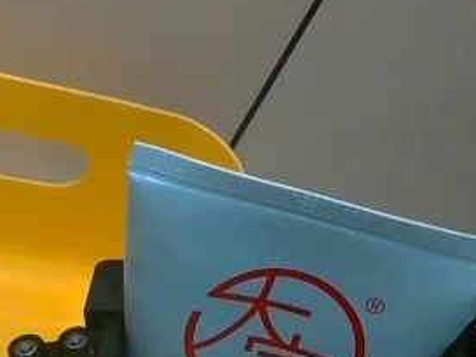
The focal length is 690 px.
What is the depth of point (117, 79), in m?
0.355
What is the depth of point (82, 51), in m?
0.339
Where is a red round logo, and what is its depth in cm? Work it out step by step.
Location: (288, 312)
Opposite edges: (183, 338), (363, 338)
Apparent span = 363 - 183 = 180 px
Actual span: about 3.8 cm
Distance from the camera = focal length * actual span / apparent span = 690 * 3.8 / 180 = 14.6 cm
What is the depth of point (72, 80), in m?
0.353
